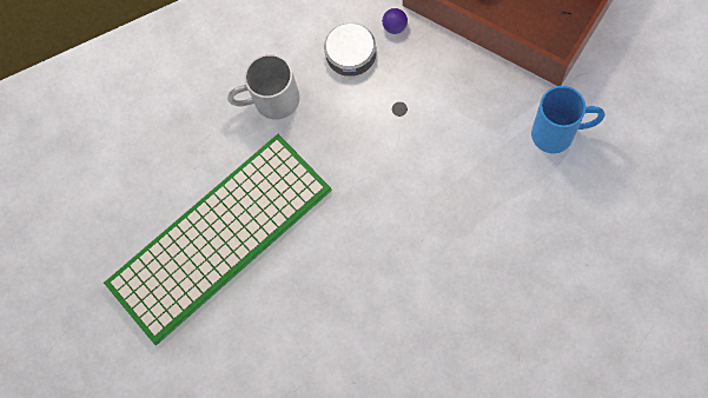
depth of the keyboard at (217,238)
The camera is 1.34 m from the keyboard at (217,238).
Measure the straight-line distance from the ball at (395,20) to the mug at (561,112).
About 0.31 m apart.
I'd like to know the distance between the can at (350,50) and the keyboard at (217,238).
Somewhere around 0.37 m.
Compute the norm of the vector from point (149,320) to point (392,64).
They're about 0.57 m apart.
Guess how far the ball at (395,20) is from the lens.
About 1.40 m from the camera.
Camera distance of the mug at (561,112)?
Looks like 1.35 m.
